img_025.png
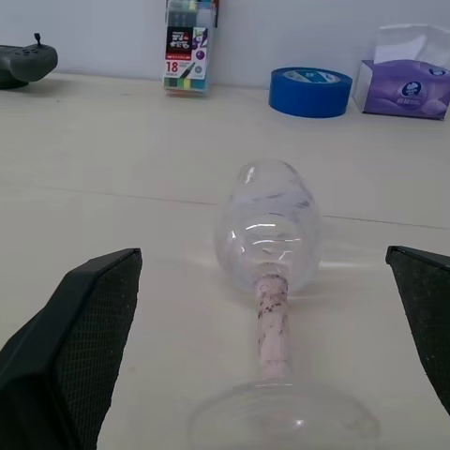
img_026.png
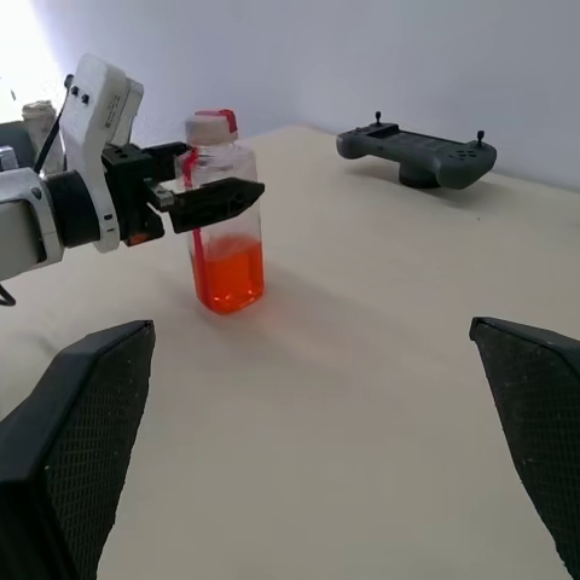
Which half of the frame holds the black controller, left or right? Right.
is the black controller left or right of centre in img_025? Left.
